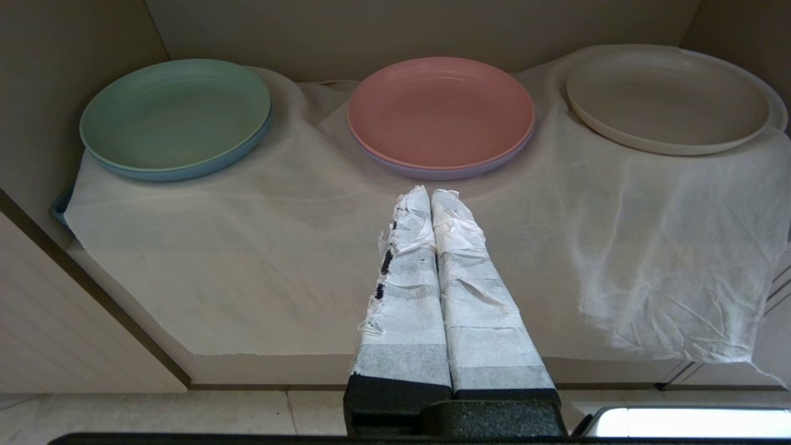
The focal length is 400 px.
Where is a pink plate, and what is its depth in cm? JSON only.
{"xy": [440, 112], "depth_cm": 46.7}
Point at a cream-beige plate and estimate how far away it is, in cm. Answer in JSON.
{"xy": [668, 101], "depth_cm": 46.4}
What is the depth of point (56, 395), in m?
0.736
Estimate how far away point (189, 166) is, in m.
0.395
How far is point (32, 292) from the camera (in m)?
0.481
